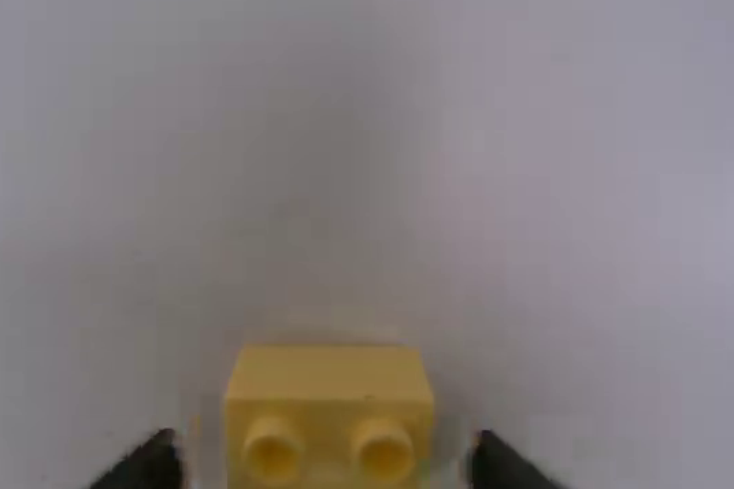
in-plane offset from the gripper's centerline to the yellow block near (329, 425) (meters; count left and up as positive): (-0.001, +0.018)
